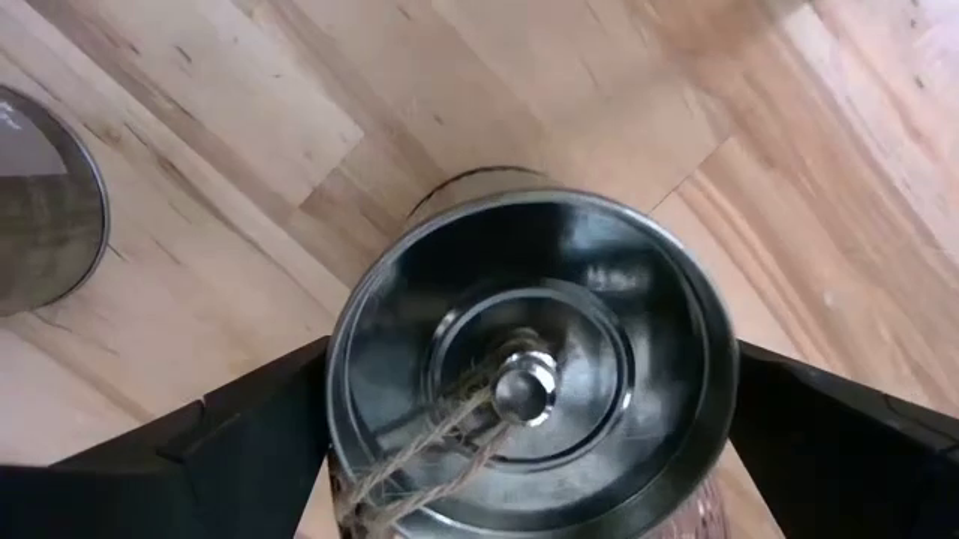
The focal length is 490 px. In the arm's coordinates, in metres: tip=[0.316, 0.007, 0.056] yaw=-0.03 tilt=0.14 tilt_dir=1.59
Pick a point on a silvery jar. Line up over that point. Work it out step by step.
Silvery jar: at (525, 360)
Going straight down, the gripper lands at: (535, 352)
Gap right in the image: about -0.004 m
Gap up in the image: about 0.008 m
Image right, in the arm's axes = (cos(yaw), sin(yaw)) = (cos(-0.03), sin(-0.03)) = (1.000, -0.030)
Image up, in the arm's axes = (-sin(yaw), cos(yaw)) = (0.030, 1.000)
Move = gap right * image right + gap up * image up = -0.004 * (1.000, -0.030) + 0.008 * (0.030, 1.000) = (-0.004, 0.008) m
Goal = tip + move = (0.316, 0.007) + (-0.004, 0.008) = (0.312, 0.015) m
Distance to move = sqrt((-0.004)^2 + 0.008^2) = 0.009 m
Lined up before moving (within 0.02 m)? 0.009 < 0.02, so yes
